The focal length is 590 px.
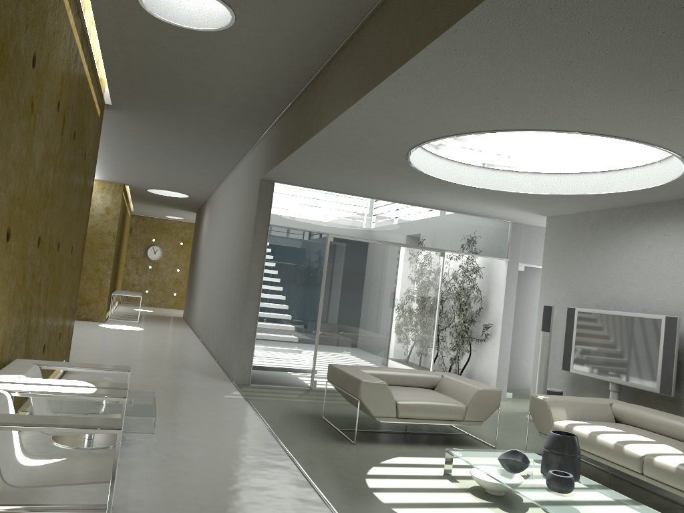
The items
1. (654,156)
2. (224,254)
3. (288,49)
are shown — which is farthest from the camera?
(224,254)

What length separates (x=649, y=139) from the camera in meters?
4.35

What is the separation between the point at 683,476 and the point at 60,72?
16.9 ft

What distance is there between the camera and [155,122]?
790 centimetres

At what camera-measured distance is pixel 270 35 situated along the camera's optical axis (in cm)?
471

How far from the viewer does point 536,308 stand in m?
9.38

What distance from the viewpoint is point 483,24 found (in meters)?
2.87

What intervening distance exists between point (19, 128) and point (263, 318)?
4.87 m

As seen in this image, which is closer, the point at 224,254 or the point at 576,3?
the point at 576,3

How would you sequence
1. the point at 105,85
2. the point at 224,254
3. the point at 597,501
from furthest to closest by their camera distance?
1. the point at 224,254
2. the point at 105,85
3. the point at 597,501

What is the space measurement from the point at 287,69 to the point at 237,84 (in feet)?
2.61

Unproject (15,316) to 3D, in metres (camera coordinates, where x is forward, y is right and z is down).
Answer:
(3.80, -2.10, 0.38)

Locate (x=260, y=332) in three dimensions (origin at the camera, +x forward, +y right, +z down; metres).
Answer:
(7.80, -1.07, 1.00)

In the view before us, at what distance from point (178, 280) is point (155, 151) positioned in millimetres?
12837

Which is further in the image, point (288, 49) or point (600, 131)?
point (288, 49)

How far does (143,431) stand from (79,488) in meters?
0.77

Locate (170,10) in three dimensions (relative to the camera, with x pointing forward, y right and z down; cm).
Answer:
(466, -135, -194)

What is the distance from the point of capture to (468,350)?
9.44 meters

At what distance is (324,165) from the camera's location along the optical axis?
655cm

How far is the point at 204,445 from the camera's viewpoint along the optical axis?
4.73m

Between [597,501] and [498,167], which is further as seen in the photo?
[498,167]

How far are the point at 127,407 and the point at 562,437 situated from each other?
3168 millimetres

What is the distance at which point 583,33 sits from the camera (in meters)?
2.85
